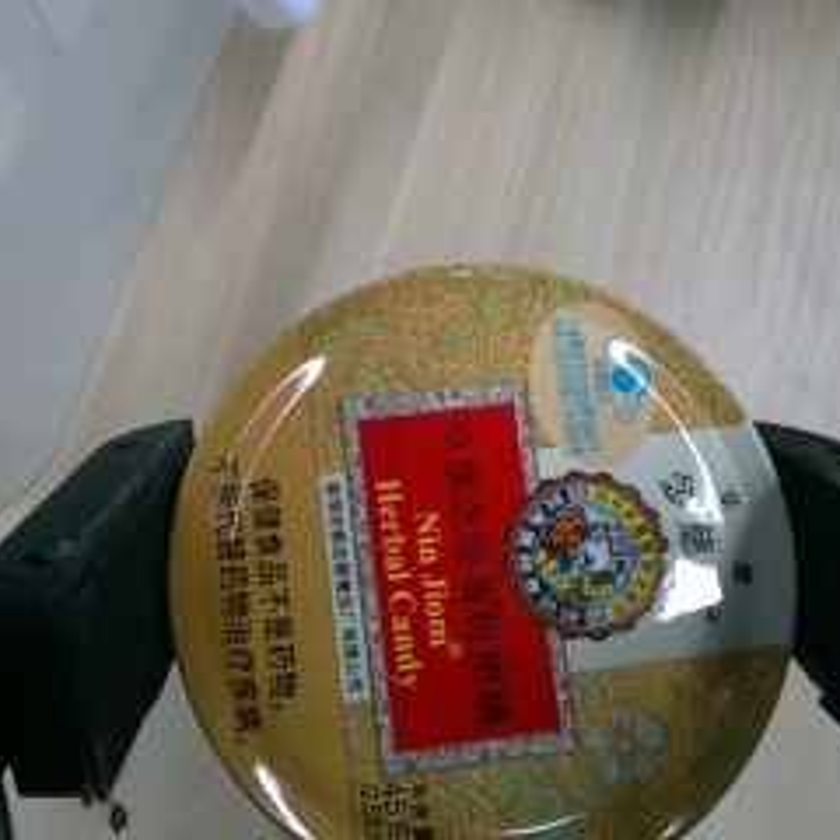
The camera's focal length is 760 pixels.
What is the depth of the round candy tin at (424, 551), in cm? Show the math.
True span ≈ 6.7 cm
Opposite edges: (173, 551), (789, 551)
Span in pixels = 789 - 173 = 616 px
Distance = focal length * true span / span in pixels = 760 * 6.7 / 616 = 8.3 cm
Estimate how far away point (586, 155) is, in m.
0.21
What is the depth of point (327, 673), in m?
0.08
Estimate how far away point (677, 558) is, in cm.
8.2
